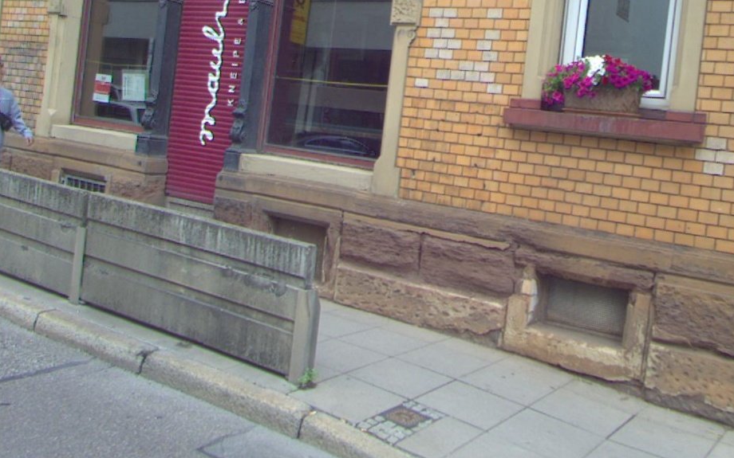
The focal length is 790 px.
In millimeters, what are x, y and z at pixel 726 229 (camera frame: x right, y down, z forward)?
(2275, 9, 4791)

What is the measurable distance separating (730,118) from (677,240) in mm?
834

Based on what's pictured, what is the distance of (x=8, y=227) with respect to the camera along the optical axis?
6.47m

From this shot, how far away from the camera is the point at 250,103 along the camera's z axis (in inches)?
291

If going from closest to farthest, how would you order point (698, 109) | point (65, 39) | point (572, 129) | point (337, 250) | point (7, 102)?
point (698, 109)
point (572, 129)
point (337, 250)
point (7, 102)
point (65, 39)

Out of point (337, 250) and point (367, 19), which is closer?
point (337, 250)

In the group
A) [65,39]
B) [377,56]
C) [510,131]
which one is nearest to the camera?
[510,131]

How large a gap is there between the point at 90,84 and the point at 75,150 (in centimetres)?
102

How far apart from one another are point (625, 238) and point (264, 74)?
3.79 m

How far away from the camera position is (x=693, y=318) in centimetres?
484

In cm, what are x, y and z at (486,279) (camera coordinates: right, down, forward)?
(88, 36, 577)

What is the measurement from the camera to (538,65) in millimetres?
5526

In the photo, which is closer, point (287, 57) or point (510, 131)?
point (510, 131)

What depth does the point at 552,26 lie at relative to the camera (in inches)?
216

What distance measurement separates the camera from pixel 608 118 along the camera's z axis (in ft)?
16.9

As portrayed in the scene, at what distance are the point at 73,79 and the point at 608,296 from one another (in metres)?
6.64

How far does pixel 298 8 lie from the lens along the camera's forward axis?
7.64 meters

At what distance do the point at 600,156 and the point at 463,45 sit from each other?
4.56 feet

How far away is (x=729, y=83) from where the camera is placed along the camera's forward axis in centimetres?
476

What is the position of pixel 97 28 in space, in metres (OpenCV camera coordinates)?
(-3.10, -2.26, 9.37)

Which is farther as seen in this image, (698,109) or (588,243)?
(588,243)

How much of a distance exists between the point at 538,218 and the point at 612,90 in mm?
1043

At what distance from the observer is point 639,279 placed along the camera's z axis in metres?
5.09
